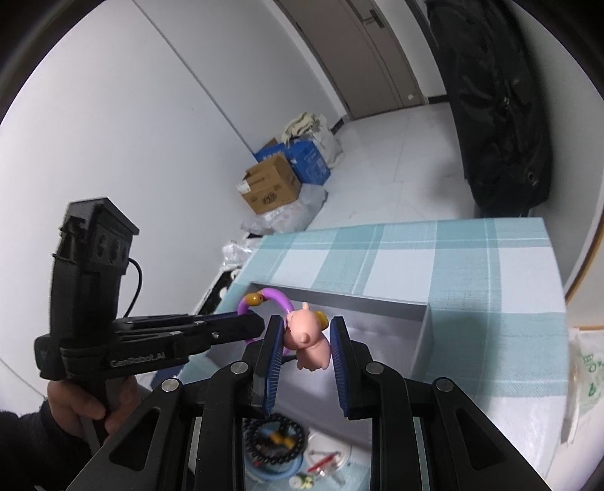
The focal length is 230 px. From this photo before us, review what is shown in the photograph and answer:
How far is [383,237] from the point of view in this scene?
0.926ft

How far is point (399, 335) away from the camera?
0.593ft

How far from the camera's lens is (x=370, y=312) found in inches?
6.88

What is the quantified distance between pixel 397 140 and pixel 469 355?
161.9cm

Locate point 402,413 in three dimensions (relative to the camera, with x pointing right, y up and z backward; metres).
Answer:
(0.028, -0.044, -0.054)

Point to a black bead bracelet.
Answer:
(272, 440)

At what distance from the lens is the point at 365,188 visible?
1168 mm

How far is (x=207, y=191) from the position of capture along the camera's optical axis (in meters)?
1.078

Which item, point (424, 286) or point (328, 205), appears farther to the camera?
point (328, 205)

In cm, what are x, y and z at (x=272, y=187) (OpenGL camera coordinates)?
(-17.8, 37.2, -111.1)

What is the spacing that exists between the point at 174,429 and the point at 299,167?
4.287ft

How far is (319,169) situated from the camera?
4.421 ft

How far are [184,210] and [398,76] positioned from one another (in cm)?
214.6

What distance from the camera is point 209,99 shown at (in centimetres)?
100.3

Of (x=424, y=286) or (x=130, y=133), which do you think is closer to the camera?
(x=424, y=286)

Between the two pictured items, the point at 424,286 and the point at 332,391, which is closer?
the point at 332,391

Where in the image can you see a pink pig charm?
[308,338]

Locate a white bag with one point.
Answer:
(581, 385)

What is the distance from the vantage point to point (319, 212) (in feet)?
3.996

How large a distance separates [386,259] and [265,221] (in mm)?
988
